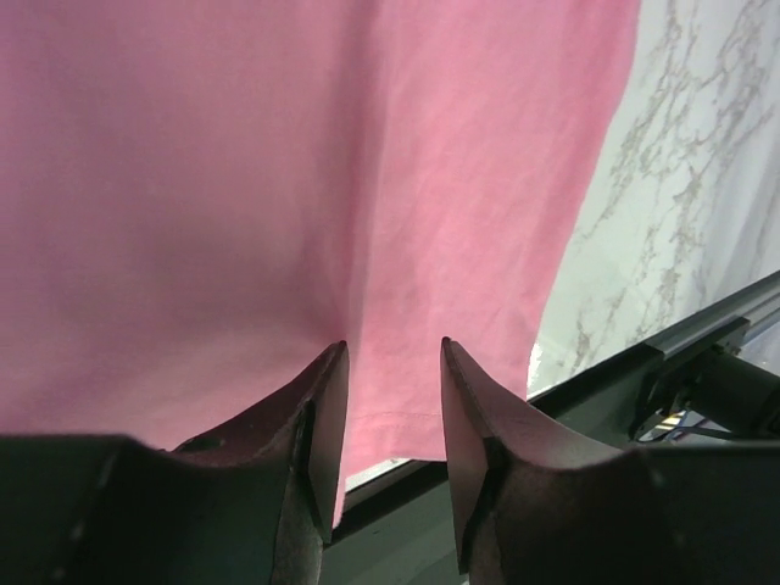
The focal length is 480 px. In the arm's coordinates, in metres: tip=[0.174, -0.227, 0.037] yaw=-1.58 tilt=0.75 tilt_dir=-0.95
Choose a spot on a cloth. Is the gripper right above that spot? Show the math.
Cloth: at (248, 183)
Where the gripper would land: (343, 318)
Gap right in the image ~ -0.028 m
Gap up in the image ~ 0.053 m
Image right, in the arm's axes = (cos(yaw), sin(yaw)) = (cos(-1.58), sin(-1.58)) = (-0.009, -1.000)
Image up, in the arm's axes = (-sin(yaw), cos(yaw)) = (1.000, -0.009)
Move = gap right * image right + gap up * image up = -0.028 * (-0.009, -1.000) + 0.053 * (1.000, -0.009) = (0.053, 0.028) m
Goal = tip + move = (0.174, -0.227) + (0.053, 0.028) = (0.227, -0.199) m
Distance to move = sqrt(0.053**2 + 0.028**2) = 0.060 m
Lined up (within 0.02 m)? 0.060 >= 0.02, so no
